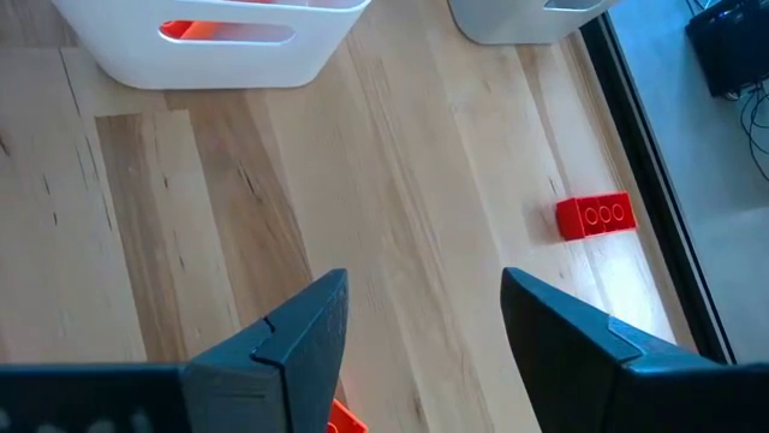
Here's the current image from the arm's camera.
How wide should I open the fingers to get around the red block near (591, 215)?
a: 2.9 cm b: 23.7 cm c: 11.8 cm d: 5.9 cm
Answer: a
